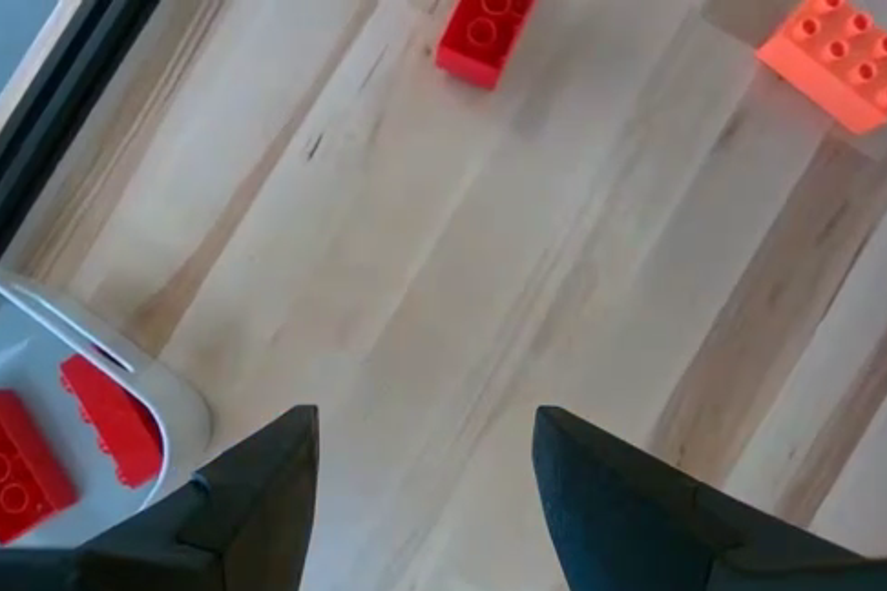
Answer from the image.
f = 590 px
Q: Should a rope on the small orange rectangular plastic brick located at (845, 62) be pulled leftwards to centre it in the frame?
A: Yes
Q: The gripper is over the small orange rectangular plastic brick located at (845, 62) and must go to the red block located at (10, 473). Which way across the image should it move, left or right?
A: Left
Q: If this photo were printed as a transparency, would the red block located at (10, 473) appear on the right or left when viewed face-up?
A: Left
